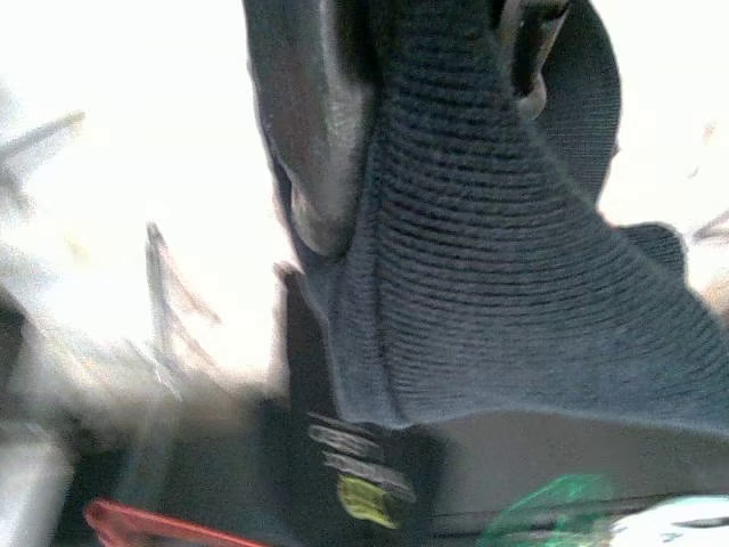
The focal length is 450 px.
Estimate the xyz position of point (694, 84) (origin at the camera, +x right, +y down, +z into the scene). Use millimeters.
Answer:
(646, -386, 878)

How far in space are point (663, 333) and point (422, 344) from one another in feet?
0.105

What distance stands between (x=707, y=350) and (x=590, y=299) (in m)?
0.018

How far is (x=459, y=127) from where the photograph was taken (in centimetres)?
5.4

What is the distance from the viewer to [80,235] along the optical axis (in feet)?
3.443

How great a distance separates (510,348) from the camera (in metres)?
0.063

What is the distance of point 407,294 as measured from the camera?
0.208ft

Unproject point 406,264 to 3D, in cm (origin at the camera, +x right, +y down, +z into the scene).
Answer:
(0.6, -0.2, 6.2)

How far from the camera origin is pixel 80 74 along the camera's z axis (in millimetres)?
808

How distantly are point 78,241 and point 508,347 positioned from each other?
122.1 cm

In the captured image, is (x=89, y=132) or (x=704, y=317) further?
(x=89, y=132)

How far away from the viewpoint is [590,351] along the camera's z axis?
0.203 ft

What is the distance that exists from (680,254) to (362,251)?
2.20 inches

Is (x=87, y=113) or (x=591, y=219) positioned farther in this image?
(x=87, y=113)

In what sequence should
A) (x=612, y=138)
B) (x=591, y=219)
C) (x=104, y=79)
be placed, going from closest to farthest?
(x=591, y=219), (x=612, y=138), (x=104, y=79)

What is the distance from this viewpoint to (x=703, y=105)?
908 millimetres

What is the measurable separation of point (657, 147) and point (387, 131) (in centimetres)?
114.1

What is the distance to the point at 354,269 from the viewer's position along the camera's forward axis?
2.66 inches

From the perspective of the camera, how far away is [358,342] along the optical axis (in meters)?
0.071

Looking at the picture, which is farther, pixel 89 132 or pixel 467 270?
pixel 89 132

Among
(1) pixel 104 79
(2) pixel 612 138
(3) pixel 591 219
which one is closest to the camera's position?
(3) pixel 591 219

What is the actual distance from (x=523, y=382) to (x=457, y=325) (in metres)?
0.014

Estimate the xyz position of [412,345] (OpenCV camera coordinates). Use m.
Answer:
(0.007, 0.009, 0.066)
